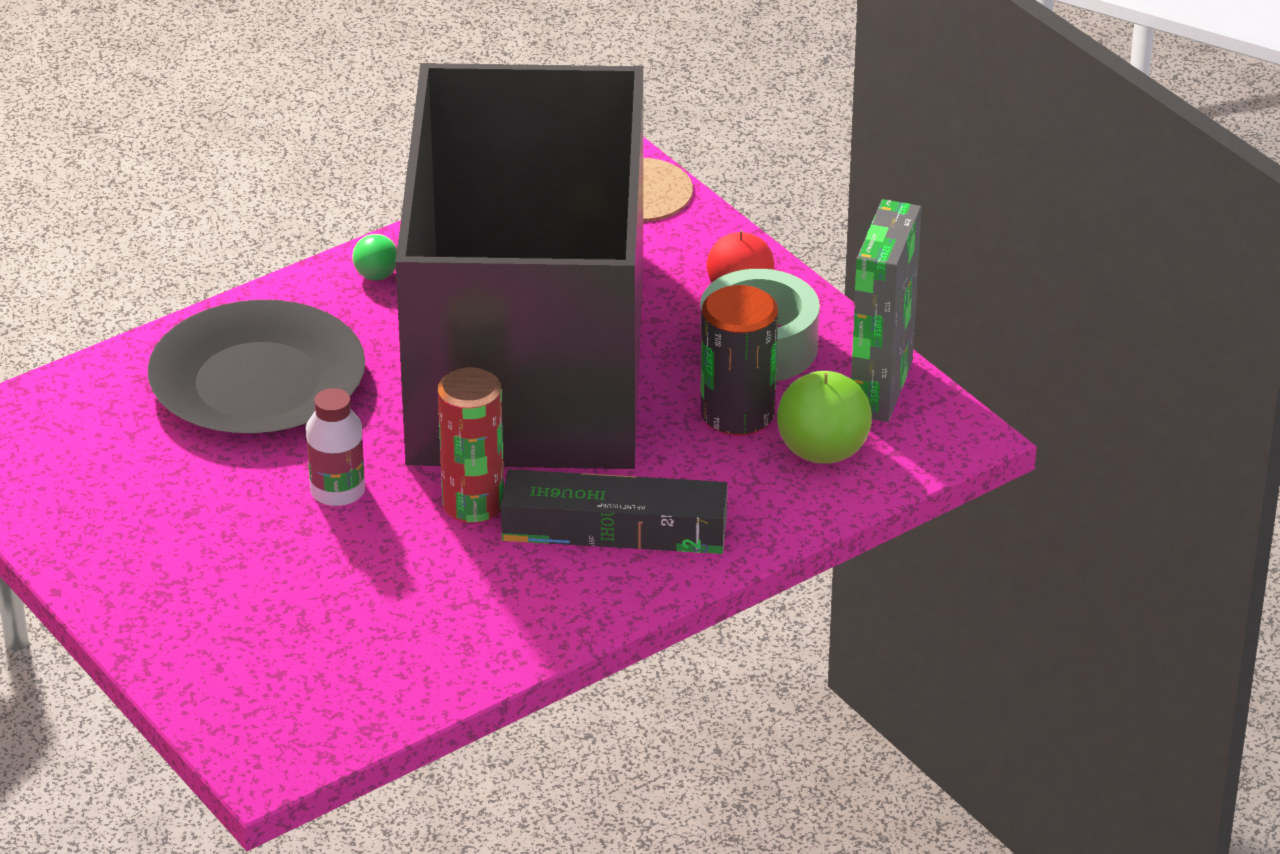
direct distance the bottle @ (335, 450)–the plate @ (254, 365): 0.22 metres
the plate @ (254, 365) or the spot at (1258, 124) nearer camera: the plate @ (254, 365)
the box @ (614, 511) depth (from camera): 3.21 metres
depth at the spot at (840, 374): 3.31 metres
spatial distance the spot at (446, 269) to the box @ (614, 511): 0.25 metres
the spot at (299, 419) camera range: 3.35 metres
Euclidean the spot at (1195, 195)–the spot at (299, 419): 0.85 metres
